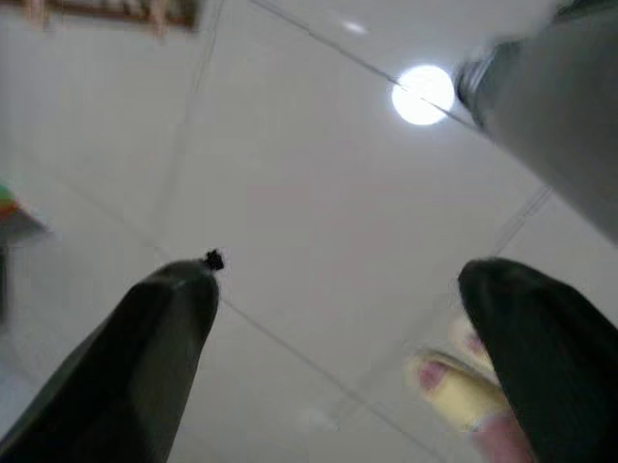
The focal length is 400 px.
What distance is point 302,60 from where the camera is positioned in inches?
25.40

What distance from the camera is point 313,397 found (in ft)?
3.019

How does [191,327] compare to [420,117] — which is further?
[420,117]

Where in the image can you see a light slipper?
(463, 394)

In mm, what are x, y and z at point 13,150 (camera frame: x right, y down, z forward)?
(-799, -214, 1030)

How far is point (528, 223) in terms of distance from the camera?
0.587m

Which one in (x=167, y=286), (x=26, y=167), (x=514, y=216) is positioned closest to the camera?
(x=167, y=286)

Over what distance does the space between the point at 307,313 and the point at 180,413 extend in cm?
77.0

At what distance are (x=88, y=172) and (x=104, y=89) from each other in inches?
8.59

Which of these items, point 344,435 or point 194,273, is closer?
point 194,273

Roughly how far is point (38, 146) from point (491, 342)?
3.856 ft

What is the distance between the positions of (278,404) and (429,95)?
0.803 metres

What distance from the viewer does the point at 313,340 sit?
2.804 ft

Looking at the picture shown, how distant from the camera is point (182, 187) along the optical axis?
843 mm

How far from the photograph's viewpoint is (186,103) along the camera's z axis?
0.767 metres

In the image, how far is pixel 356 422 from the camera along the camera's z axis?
2.928 feet

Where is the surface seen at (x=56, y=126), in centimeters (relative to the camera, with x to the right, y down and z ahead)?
(-60.8, -24.8, 91.6)

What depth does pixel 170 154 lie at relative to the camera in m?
0.825
